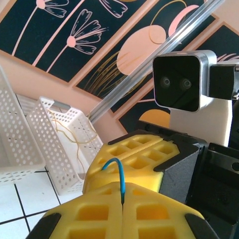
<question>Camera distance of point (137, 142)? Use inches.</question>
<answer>About 5.4 inches.</answer>
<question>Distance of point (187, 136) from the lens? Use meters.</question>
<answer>0.145 meters or so.</answer>
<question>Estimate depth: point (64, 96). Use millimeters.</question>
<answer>Somewhere near 808 millimeters.</answer>
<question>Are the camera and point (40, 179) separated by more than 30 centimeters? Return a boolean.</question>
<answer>True</answer>
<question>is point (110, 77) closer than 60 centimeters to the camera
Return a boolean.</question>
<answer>False</answer>
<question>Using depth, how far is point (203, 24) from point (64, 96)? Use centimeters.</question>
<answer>About 66.8 centimeters, straight-line.</answer>
